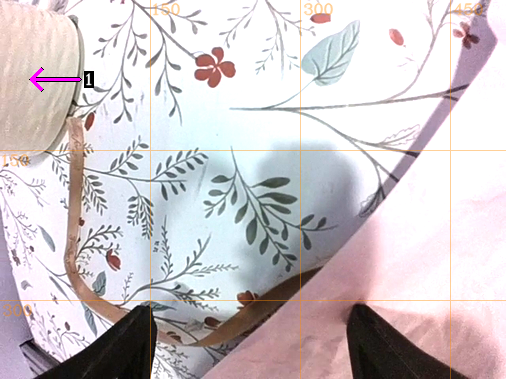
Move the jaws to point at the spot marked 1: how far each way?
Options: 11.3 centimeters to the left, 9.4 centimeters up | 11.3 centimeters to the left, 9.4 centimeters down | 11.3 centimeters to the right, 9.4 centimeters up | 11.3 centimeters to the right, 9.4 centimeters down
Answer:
11.3 centimeters to the left, 9.4 centimeters up
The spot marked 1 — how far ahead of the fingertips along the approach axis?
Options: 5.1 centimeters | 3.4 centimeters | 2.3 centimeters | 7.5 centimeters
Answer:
5.1 centimeters
